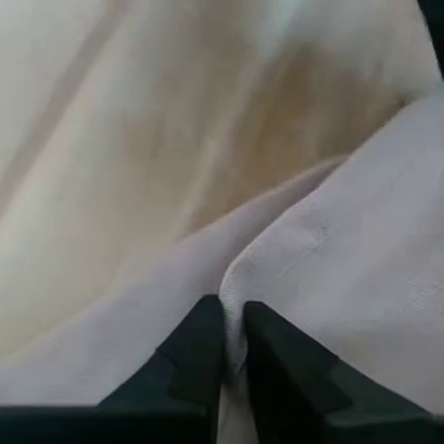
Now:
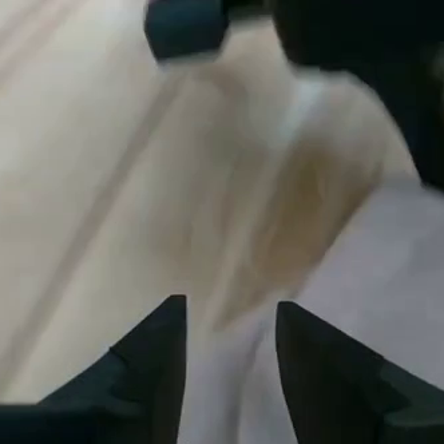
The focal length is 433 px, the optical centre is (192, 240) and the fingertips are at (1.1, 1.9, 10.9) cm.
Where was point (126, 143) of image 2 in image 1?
[90, 32]
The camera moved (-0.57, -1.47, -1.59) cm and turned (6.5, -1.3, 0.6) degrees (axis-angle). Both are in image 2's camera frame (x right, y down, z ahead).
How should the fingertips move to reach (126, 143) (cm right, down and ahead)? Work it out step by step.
Match in image 1: (90, 32)
Lens distortion: small
Corrected for the turn = (90, 32) rotated by (-6.5, 1.3, -0.6) degrees = (103, 91)
Disparity in y = 91 - 143 = -52 px
Pixels from centre = 91 - 240 = -149 px
Depth = (focal length * move down - pixels from centre * move ahead) / disparity = (433 * (-1.47) - (-149) * (-1.59)) / (-52) = (-636.51 - 236.91) / (-52) = -873.42 / (-52) = 16.8 cm
Right of the camera = (x - centre x) * depth / focal length = (126 - 192) * 16.8 / 433 = -2.6 cm
Down from the camera = (y - centre y) * depth / focal length = (143 - 240) * 16.8 / 433 = -3.8 cm
From the fingertips = (right, down, depth) - fingertips = (-2.6, -3.8, 16.8) - (1.1, 1.9, 10.9) = (-3.7, -5.7, 5.9) cm
If I closed now, would that point be between the fingertips? no
